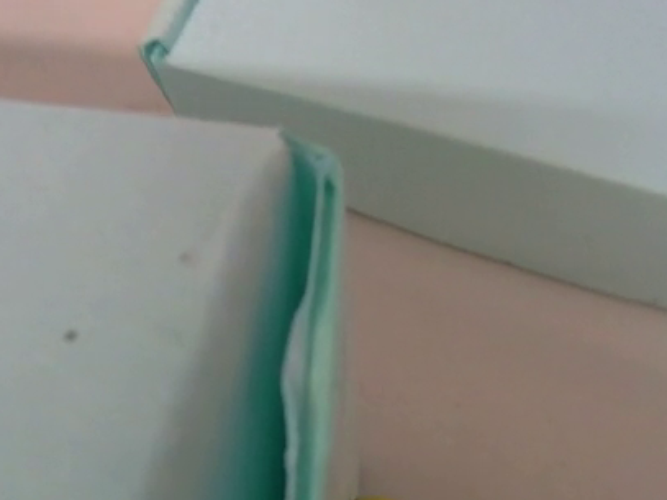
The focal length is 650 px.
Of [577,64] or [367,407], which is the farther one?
[367,407]

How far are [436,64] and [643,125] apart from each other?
35 millimetres

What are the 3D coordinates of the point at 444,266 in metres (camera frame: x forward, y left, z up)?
(0.146, -0.025, -0.004)

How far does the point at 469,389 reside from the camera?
13.5 centimetres

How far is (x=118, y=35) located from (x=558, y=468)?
0.514ft

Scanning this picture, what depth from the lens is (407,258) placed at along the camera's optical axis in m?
0.147

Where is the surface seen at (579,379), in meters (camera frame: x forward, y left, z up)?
(0.134, -0.051, -0.027)

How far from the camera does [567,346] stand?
0.447 feet

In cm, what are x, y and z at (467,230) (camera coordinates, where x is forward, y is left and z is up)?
(13.8, -2.8, 0.4)

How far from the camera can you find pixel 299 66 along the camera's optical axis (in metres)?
0.120

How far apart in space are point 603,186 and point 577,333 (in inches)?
1.62

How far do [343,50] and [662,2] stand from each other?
0.183 ft

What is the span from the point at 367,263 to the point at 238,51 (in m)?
0.054

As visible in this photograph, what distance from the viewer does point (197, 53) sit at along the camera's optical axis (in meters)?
0.123

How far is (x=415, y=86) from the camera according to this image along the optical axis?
4.55 inches

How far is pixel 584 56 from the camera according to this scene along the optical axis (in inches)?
4.50

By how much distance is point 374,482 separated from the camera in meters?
0.129

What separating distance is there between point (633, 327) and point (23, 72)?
0.169m

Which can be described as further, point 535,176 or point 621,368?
point 621,368

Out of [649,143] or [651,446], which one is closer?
[649,143]

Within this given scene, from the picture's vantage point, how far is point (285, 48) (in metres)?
0.121
